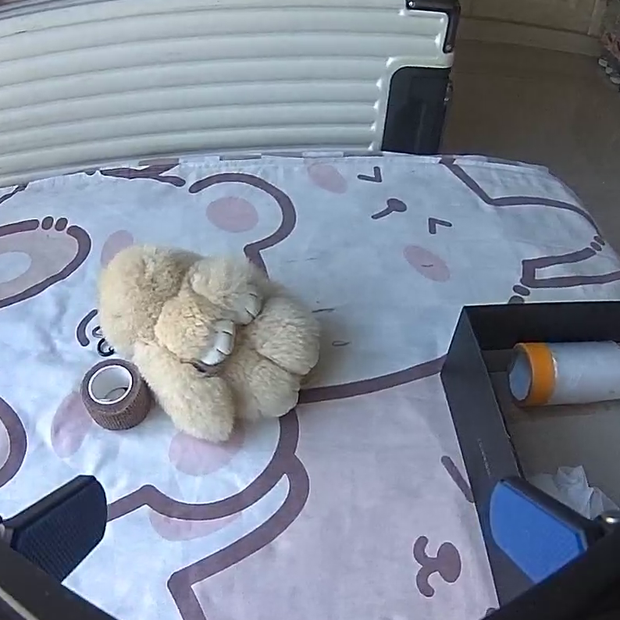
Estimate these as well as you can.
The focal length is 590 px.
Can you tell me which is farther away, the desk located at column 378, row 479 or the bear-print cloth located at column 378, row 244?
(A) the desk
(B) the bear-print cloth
(B) the bear-print cloth
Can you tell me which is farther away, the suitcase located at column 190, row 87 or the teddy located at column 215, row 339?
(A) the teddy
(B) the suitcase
(B) the suitcase
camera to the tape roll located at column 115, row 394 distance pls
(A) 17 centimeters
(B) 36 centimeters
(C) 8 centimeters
(B) 36 centimeters
